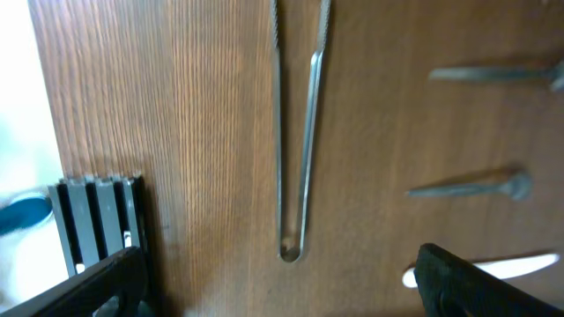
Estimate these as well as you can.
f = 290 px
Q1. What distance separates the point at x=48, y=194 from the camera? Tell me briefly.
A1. Depth: 231mm.

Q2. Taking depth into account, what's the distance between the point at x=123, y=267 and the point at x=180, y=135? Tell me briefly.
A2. Approximately 161mm.

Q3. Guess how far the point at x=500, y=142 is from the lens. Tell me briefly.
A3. About 269mm.

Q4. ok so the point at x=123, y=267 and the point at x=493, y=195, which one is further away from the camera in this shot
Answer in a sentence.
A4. I'd go with the point at x=493, y=195.

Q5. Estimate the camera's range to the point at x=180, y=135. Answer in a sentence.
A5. It's about 232mm away.

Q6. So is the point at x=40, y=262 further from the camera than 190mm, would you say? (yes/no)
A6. Yes.

